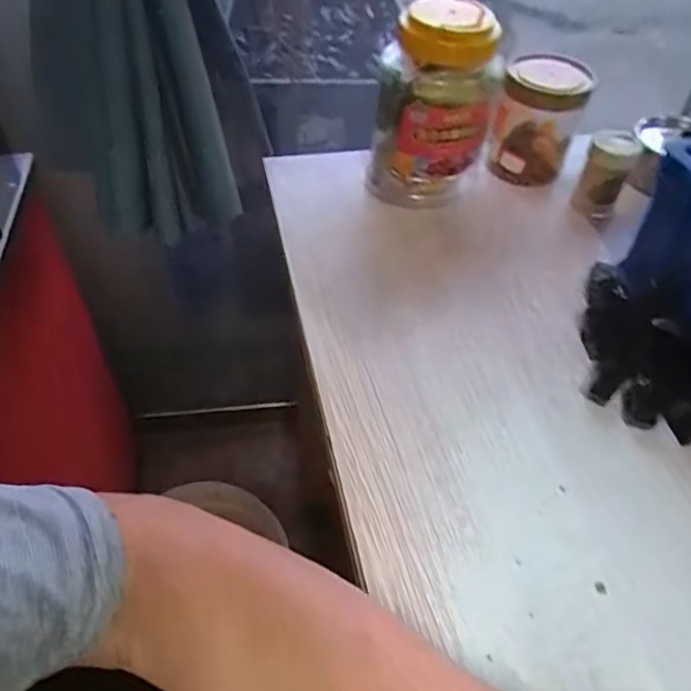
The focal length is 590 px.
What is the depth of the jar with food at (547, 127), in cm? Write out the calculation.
Edges: (555, 54), (525, 186)
Real span ~ 13.7 cm
Span in the image = sqrt((555 - 525)**2 + (186 - 54)**2) = 135 px
Depth = focal length * real span / span in the image = 590 * 13.7 / 135 = 59.9 cm
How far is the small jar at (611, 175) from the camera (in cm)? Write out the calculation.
Edges: (623, 130), (582, 215)
Real span ~ 9.5 cm
Span in the image = sqrt((623 - 582)**2 + (215 - 130)**2) = 94 px
Depth = focal length * real span / span in the image = 590 * 9.5 / 94 = 59.6 cm
